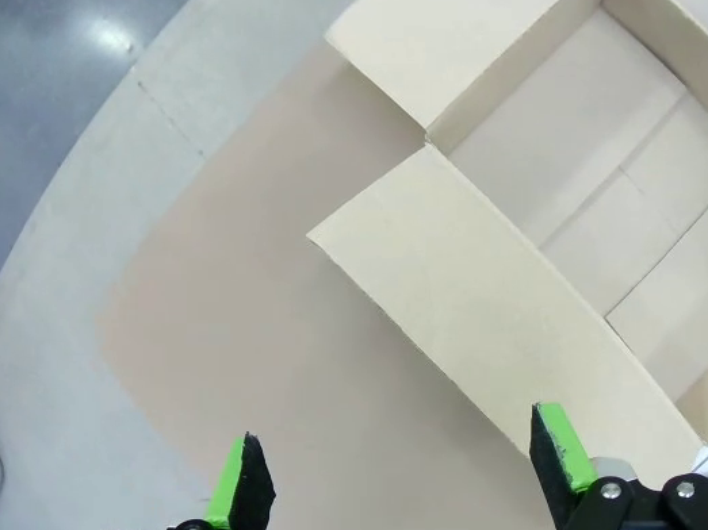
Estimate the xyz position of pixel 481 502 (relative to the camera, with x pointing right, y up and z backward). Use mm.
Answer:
(133, -248, -460)

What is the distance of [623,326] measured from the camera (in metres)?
0.421

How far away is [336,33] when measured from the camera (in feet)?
1.234

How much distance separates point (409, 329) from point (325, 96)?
0.297m

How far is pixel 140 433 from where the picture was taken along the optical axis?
1.624 metres

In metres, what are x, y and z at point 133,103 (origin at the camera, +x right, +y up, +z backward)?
(-0.805, 0.597, -1.606)

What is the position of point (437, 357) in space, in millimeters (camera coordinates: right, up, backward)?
(53, -59, -304)

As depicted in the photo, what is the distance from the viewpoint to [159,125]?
5.160 ft

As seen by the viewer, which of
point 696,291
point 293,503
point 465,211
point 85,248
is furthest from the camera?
point 85,248

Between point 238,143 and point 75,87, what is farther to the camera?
point 75,87

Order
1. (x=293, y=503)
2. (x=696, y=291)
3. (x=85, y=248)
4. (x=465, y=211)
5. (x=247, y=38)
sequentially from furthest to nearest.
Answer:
1. (x=85, y=248)
2. (x=247, y=38)
3. (x=293, y=503)
4. (x=696, y=291)
5. (x=465, y=211)

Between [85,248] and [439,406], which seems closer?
[439,406]

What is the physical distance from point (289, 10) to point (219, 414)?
1.356m

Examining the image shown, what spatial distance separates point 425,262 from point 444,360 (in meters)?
0.068

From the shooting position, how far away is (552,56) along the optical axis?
43.4 cm

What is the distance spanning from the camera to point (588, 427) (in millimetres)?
335

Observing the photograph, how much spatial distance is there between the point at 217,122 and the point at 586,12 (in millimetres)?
1311

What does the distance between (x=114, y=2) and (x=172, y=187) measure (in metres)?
0.915

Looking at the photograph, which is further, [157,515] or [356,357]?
[157,515]

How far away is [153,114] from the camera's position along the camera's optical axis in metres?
1.580

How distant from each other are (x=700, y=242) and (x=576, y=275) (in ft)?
0.459

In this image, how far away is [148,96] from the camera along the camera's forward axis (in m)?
1.587

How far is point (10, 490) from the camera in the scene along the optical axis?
1899mm
